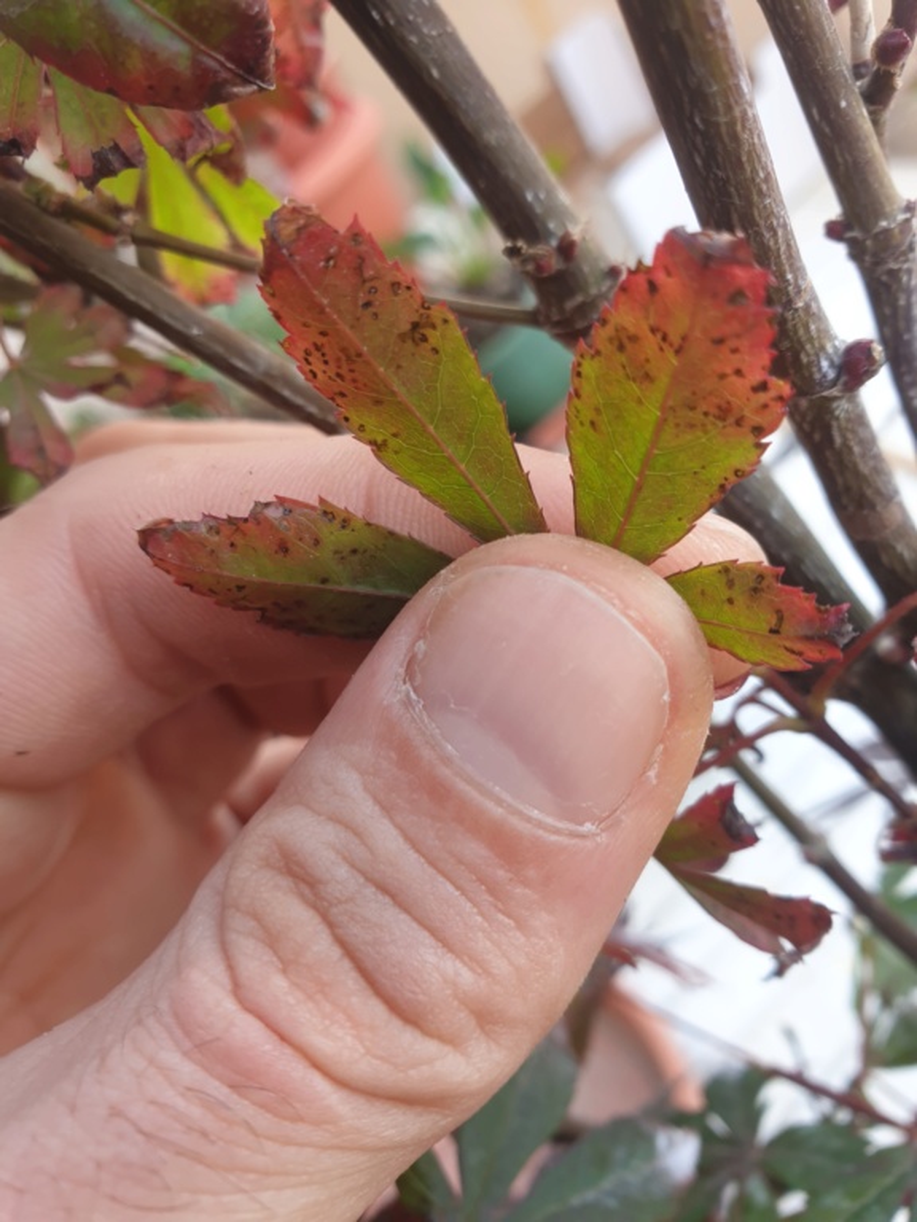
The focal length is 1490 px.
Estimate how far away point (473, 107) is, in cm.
10.8
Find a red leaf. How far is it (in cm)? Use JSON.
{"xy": [672, 395], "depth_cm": 9.1}
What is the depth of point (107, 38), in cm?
8.9
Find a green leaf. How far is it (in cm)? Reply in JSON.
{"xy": [397, 371], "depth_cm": 9.7}
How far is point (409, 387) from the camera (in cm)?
9.8
